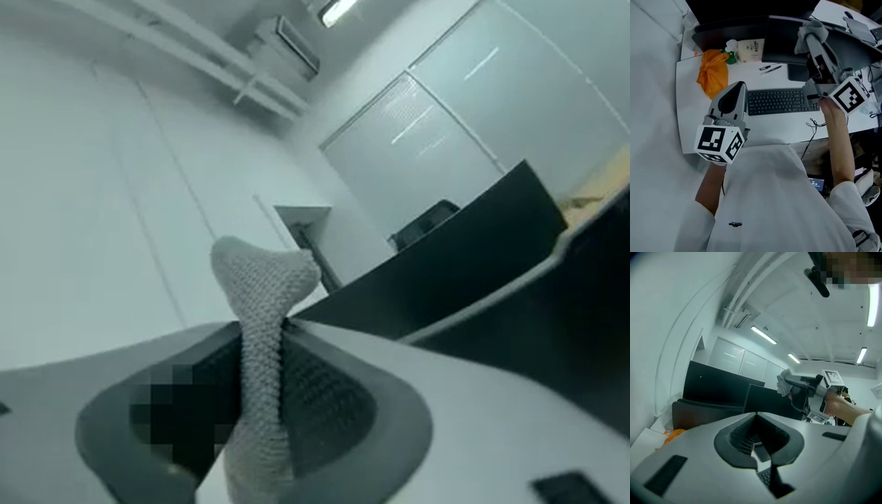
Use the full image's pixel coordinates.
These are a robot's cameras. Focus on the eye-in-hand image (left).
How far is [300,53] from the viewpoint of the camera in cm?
221.6

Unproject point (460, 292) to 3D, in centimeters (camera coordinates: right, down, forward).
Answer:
(22.0, 6.7, 42.0)

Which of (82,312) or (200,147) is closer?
(82,312)

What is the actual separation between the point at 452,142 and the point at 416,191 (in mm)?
550

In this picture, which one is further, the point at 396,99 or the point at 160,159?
the point at 396,99

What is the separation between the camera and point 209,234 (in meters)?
1.111

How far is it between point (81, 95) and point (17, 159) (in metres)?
0.556

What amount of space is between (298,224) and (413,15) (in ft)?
8.006

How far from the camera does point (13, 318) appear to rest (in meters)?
0.398

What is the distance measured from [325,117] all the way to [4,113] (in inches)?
105.99

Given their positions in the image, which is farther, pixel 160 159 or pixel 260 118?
pixel 260 118

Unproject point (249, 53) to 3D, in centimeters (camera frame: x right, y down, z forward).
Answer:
(-52.1, -175.3, 197.7)

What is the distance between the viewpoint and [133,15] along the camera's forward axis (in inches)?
43.02

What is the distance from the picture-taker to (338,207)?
2.764m

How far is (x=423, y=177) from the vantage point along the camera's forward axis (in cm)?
246.0

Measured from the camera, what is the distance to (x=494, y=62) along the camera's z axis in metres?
2.006

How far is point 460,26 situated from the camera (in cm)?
202.7
